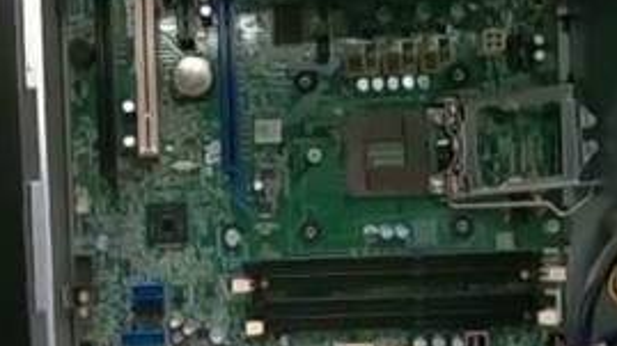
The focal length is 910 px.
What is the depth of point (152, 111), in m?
0.45
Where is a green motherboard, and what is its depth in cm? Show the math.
Pixel: (329, 143)
Endpoints: (72, 155), (582, 147)
Apparent size = √((582 - 72)² + (155 - 147)²) = 510 px
True size ≈ 24.7 cm
Depth = focal length × true size / apparent size = 910 × 24.7 / 510 = 44.1 cm
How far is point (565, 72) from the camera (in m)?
0.44
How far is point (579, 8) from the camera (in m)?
0.44
